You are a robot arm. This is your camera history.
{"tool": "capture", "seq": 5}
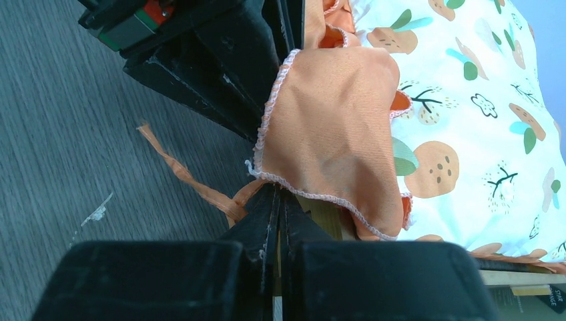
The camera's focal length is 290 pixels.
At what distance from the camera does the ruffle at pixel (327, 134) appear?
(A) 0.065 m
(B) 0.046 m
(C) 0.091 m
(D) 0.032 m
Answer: C
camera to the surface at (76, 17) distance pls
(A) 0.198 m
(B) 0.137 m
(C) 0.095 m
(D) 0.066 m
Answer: A
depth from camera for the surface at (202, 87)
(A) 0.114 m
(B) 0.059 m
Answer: A
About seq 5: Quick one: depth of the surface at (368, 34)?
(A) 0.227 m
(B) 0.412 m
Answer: A
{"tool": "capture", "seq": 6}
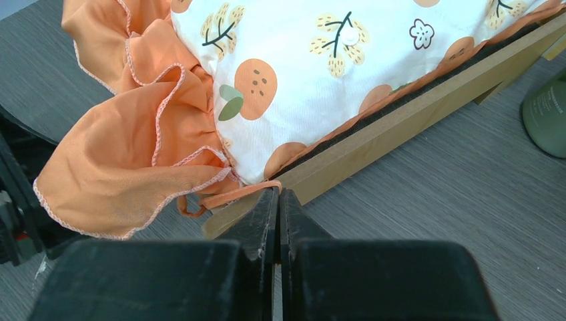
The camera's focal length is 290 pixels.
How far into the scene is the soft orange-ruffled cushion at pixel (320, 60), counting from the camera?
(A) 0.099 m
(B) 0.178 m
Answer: B
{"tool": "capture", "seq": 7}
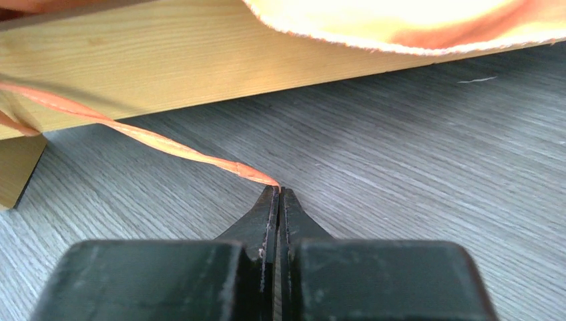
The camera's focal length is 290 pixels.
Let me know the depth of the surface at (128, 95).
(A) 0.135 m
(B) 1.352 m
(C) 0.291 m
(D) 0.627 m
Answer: A
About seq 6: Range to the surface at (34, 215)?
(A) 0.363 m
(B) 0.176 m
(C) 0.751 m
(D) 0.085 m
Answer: B
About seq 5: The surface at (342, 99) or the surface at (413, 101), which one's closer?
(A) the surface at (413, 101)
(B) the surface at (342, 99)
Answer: B
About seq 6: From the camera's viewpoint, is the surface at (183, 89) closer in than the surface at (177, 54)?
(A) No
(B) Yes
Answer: B
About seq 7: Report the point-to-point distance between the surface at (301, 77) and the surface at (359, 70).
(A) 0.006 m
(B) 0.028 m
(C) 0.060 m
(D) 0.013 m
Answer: B
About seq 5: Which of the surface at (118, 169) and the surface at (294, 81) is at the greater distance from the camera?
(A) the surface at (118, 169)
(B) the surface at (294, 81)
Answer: A
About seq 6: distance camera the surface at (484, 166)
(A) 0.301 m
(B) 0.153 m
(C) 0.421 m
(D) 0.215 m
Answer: A
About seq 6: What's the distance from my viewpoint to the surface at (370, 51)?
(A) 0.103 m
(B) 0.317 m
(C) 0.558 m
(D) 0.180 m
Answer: D
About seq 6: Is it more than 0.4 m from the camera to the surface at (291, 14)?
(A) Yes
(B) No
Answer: B
